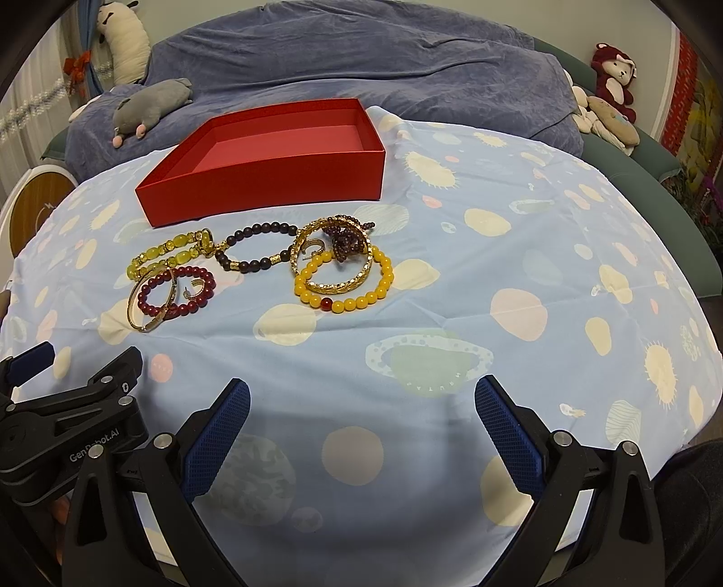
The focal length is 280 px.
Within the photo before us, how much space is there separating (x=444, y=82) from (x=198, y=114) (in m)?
1.000

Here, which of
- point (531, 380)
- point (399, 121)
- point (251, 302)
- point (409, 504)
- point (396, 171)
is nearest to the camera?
point (409, 504)

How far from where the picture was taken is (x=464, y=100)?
0.758 meters

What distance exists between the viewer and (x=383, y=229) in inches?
8.57

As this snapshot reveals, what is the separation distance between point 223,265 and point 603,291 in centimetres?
32.8

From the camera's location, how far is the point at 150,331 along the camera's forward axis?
6.12 inches

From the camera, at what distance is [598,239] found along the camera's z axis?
0.238 m

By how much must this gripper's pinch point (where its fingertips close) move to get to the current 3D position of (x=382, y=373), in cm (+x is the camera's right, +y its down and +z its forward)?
(0.9, 0.1, 1.8)

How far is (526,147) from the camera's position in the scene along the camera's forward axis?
397mm

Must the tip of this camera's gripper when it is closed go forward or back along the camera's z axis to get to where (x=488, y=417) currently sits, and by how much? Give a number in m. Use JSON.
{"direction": "back", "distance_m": 0.032}

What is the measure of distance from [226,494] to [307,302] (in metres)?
0.123

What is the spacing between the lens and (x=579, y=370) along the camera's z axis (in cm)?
14.4

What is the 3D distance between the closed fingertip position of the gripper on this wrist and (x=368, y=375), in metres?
0.017

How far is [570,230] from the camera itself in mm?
238

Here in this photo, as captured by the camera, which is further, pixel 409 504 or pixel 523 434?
pixel 409 504

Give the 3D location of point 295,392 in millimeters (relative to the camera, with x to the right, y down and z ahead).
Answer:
(-35, 46, 139)

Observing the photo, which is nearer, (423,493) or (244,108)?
(423,493)

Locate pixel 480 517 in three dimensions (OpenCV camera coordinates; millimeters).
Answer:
(57, 104, 98)

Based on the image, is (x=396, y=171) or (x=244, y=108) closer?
(x=396, y=171)

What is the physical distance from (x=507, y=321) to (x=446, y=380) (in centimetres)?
6.4

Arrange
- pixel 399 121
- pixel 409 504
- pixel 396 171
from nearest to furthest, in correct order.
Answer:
pixel 409 504 → pixel 396 171 → pixel 399 121

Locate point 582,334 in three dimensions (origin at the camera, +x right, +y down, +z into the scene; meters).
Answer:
(0.164, 0.023, 0.161)

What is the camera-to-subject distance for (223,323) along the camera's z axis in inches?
6.44

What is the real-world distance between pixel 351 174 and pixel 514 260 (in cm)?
15.4

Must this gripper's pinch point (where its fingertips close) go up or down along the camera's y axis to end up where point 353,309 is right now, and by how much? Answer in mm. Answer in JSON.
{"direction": "up", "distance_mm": 33}

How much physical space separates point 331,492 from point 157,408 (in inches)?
4.40

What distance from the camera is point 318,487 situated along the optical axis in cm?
11.0
